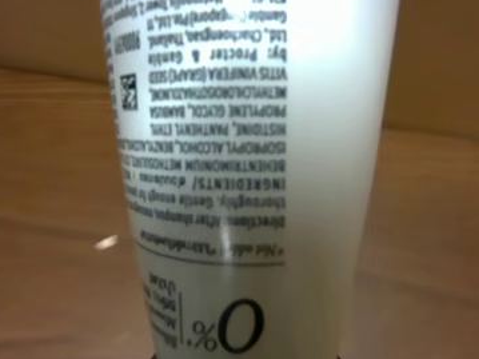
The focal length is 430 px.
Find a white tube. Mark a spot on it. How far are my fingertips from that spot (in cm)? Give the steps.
Where the fingertips would meet: pixel (244, 333), depth ≈ 9.5 cm
White tube: pixel (251, 16), depth ≈ 4.9 cm
Forward = object depth − fingertip depth = 4.9 − 9.5 = -4.6 cm
Right of the fingertips ≈ 0.1 cm
Down from the fingertips ≈ -5.3 cm
Straight-line distance = √(forward² + right² + down²) = √((-4.6)² + 0.1² + (-5.3)²) = 7.0 cm
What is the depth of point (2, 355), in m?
0.360
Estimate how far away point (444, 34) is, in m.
0.346
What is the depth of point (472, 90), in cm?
39.7
